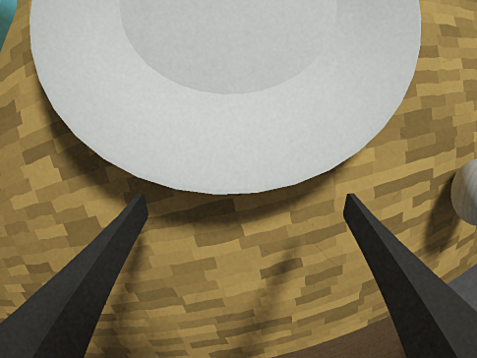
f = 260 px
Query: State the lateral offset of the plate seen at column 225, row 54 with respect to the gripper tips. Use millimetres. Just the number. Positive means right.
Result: -10
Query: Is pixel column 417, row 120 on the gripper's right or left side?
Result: right
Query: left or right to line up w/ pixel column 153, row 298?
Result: left
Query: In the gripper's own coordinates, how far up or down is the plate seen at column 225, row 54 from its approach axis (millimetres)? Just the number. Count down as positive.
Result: -63
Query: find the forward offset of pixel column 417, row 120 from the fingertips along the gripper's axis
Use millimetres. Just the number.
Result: 47
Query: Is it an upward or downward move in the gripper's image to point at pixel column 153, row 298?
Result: down
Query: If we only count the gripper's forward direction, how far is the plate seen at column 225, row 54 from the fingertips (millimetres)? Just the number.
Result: 34
